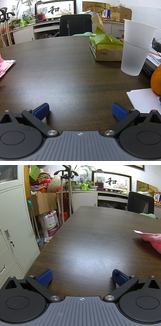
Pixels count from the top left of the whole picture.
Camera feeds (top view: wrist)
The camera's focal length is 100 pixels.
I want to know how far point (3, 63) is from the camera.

28.3 centimeters.

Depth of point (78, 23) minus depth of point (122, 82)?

95.7 centimeters.

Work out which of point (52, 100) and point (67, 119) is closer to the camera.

Point (67, 119).

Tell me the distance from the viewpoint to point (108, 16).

139.8 centimeters.

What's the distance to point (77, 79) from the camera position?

21.7 centimeters.

